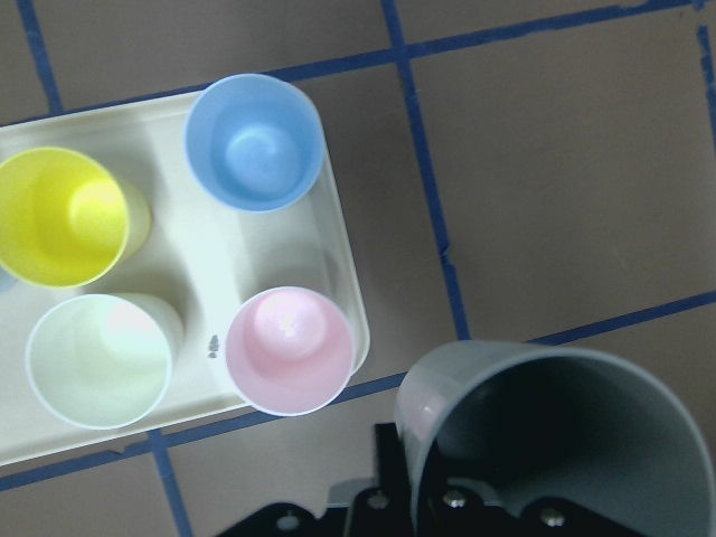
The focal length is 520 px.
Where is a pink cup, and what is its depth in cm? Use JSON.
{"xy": [289, 349], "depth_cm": 35.9}
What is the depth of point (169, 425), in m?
0.377
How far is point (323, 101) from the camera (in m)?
0.375
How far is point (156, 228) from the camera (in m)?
0.363
